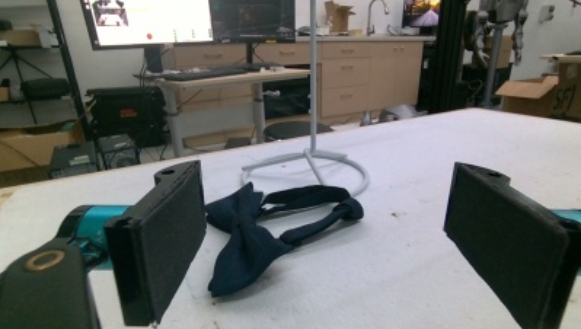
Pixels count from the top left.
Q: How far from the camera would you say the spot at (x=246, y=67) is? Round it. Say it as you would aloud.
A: one hundred seventy-three centimetres
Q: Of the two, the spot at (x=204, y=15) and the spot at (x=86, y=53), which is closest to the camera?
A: the spot at (x=204, y=15)
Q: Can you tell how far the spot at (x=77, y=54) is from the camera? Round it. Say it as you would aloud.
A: two hundred forty-three centimetres
